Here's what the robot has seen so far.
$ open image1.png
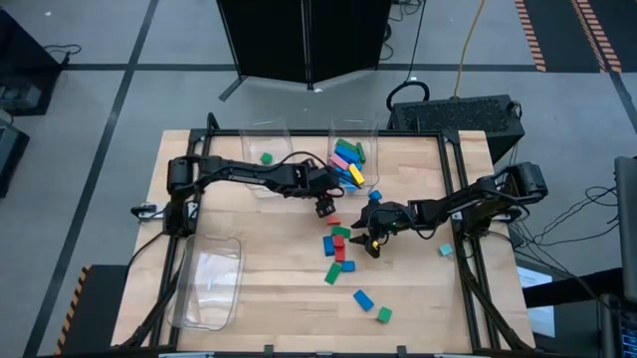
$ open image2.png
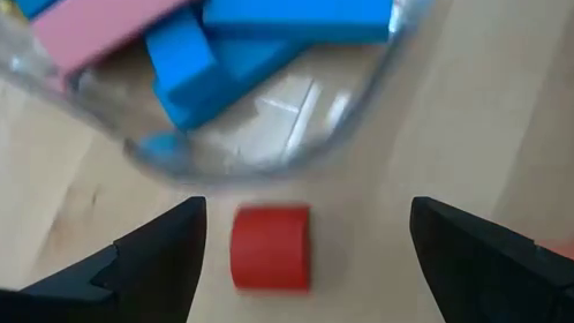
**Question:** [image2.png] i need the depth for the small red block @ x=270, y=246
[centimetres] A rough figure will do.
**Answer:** 14 cm

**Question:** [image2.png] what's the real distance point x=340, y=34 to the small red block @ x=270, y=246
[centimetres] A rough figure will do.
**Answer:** 9 cm

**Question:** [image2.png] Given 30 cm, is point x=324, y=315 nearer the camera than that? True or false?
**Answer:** true

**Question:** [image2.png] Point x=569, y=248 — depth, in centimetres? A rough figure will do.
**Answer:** 13 cm

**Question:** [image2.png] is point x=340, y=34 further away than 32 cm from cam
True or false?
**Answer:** false

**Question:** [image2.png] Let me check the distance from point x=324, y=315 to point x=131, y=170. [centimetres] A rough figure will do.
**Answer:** 11 cm

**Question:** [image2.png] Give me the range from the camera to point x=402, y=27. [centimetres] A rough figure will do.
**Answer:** 17 cm

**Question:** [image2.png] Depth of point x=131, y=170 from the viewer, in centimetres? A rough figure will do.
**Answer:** 18 cm

